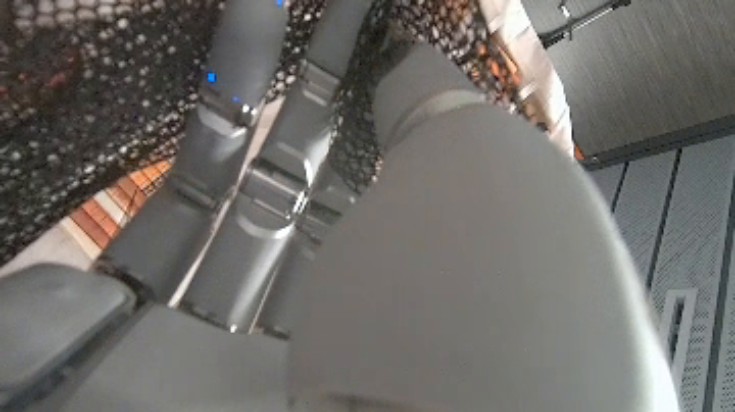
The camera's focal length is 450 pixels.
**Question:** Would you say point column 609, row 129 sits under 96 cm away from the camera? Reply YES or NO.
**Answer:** NO.

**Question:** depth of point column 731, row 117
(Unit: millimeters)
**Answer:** ~1731 mm.

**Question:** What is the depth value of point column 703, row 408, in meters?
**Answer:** ~1.181 m.

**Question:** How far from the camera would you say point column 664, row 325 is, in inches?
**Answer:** ~55.1 in.

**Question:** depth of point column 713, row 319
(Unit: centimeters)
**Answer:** ~132.7 cm.

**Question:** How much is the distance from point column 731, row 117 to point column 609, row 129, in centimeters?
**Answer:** ~38.1 cm.

